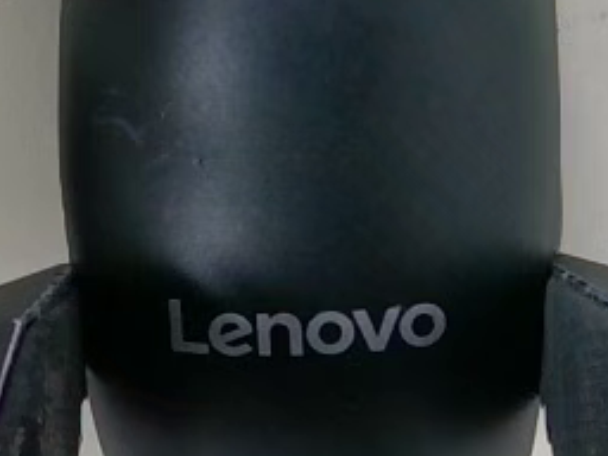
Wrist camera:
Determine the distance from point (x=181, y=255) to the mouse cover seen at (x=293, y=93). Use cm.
1.9cm.
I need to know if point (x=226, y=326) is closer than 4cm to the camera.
Nope.
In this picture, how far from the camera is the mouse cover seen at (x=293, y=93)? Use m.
0.087m.
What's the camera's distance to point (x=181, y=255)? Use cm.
8.7cm.
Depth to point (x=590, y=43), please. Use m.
0.126m.
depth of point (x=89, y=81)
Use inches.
3.7in.
